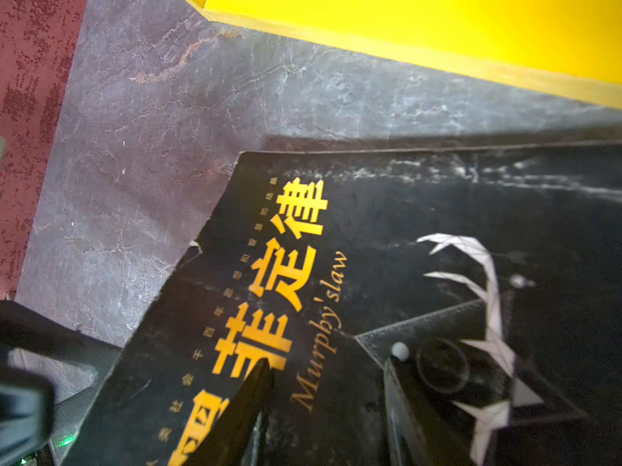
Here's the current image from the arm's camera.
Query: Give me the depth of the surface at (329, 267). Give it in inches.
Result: It's roughly 4.5 inches from the lens.
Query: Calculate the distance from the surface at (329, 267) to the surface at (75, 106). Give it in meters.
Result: Around 0.460 meters, point to point.
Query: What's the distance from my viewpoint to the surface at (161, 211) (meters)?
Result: About 0.233 meters from the camera.
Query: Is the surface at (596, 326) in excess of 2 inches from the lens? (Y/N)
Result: Y.
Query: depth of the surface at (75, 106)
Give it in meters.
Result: It's 0.375 meters away.
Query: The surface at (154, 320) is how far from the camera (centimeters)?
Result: Looks like 12.4 centimeters.
